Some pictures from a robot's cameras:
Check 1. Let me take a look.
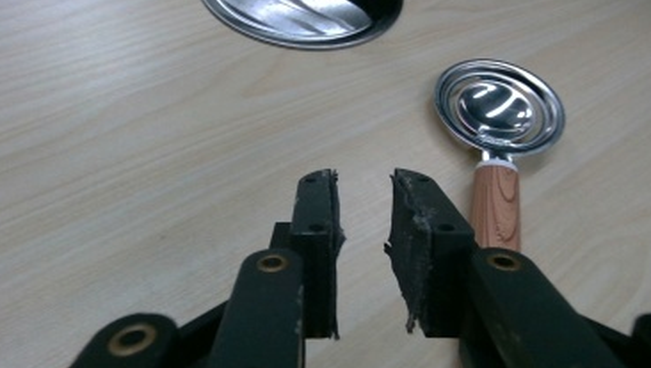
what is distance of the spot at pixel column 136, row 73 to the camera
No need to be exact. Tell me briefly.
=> About 8 in from the camera.
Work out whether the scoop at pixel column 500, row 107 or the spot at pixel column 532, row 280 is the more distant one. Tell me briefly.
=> Probably the scoop at pixel column 500, row 107.
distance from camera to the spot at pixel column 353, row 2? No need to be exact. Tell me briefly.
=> The spot at pixel column 353, row 2 sits about 10 in away.
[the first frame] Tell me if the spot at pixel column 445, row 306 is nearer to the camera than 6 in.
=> Yes
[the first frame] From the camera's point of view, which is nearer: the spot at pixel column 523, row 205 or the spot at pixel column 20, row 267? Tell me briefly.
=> That's the spot at pixel column 20, row 267.
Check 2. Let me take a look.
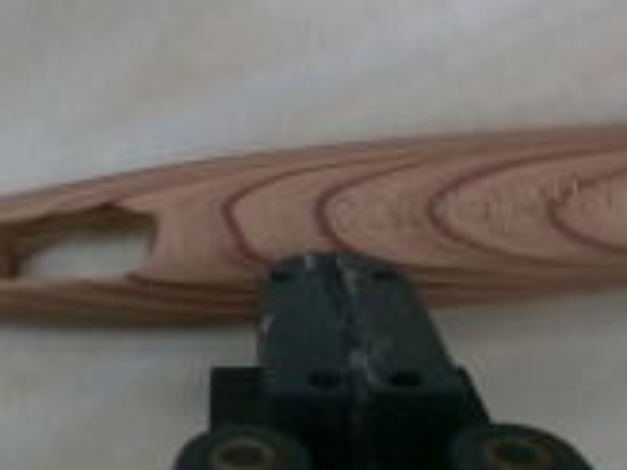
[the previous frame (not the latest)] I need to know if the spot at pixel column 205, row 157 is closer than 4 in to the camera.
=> No
